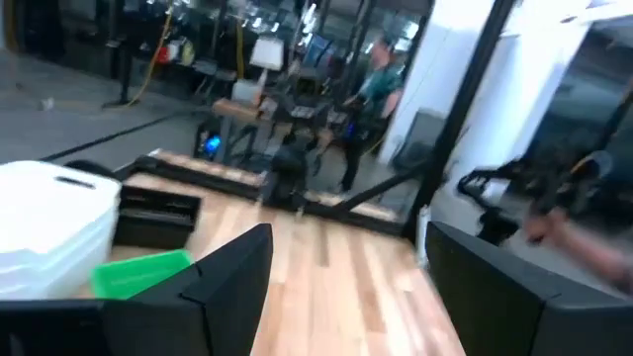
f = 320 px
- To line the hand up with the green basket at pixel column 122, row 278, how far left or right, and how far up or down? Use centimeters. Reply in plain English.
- The offset is 25.6 cm left and 19.3 cm down.
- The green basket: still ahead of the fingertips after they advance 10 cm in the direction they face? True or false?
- true
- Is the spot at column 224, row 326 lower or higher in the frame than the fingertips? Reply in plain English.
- The spot at column 224, row 326 is lower in the frame.
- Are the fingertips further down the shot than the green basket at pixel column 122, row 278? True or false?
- False.
